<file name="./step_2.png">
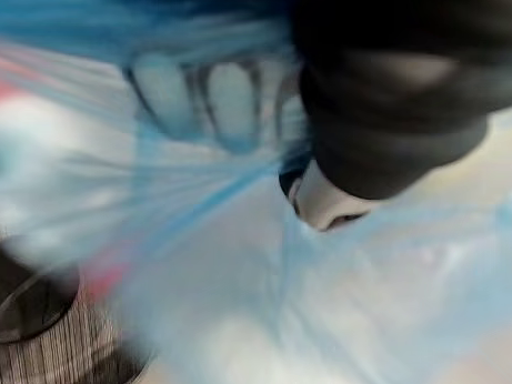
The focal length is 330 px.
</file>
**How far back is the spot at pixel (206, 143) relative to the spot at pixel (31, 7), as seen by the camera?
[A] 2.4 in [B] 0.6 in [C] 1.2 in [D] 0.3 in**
A

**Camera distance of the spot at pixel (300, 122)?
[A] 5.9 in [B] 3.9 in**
B

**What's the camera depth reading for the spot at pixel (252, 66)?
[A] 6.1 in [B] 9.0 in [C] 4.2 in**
C

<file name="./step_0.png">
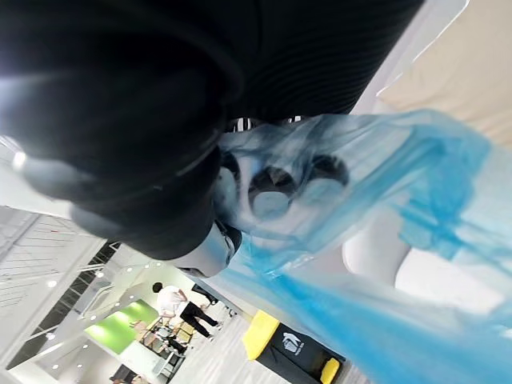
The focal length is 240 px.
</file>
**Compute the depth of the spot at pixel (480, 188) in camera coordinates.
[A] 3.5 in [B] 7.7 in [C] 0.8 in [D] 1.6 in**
B

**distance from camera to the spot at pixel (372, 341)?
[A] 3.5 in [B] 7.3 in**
B

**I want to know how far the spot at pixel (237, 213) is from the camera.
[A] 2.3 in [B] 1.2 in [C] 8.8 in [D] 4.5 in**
D

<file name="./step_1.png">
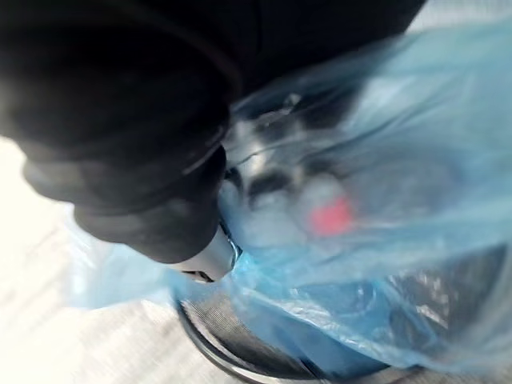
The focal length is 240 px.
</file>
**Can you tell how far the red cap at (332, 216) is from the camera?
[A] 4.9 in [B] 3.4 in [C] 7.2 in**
A

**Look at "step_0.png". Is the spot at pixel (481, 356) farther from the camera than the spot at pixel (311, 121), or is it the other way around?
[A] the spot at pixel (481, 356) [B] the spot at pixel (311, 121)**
A

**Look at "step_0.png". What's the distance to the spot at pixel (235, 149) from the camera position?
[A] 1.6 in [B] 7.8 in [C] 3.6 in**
C

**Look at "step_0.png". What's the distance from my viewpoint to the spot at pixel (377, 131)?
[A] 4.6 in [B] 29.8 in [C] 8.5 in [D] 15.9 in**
A

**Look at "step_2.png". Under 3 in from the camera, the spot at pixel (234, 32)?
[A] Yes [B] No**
B

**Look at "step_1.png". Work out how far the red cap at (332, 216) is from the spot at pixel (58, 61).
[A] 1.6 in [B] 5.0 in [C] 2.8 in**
B

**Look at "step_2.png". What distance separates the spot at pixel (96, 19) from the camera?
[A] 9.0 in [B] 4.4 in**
B

